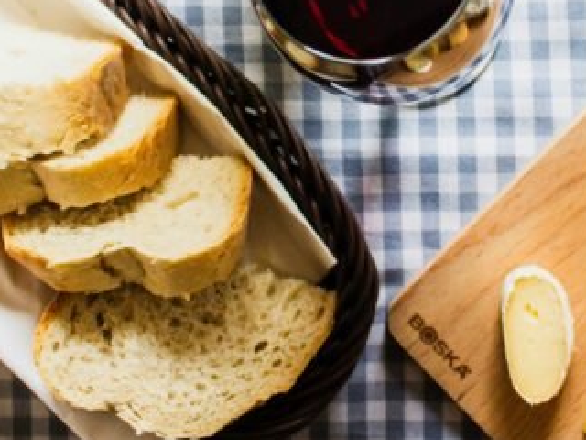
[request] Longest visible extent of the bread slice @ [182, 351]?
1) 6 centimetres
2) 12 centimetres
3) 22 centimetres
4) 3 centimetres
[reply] 2
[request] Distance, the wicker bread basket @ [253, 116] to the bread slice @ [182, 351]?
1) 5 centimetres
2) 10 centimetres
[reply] 2
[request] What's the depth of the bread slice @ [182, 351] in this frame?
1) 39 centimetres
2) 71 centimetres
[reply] 2
